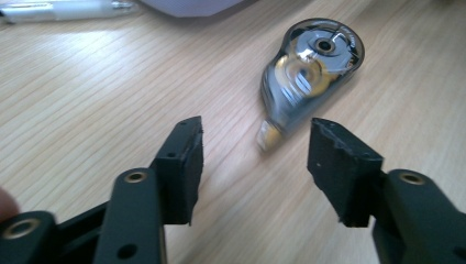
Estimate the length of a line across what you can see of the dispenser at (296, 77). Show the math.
Real span: about 3.8 cm
Opposite edges: (276, 56), (320, 103)
Apparent span = sqrt((320 - 276)^2 + (103 - 56)^2) = 64 px
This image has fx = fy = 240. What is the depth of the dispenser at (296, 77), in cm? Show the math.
Depth = focal length * real span / apparent span = 240 * 3.8 / 64 = 14.2 cm
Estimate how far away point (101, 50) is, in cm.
15.5
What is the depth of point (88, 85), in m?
0.141
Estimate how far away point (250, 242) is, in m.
0.104
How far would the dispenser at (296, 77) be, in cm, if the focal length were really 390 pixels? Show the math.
Depth = focal length * real span / apparent span = 390 * 3.8 / 64 = 23.2 cm
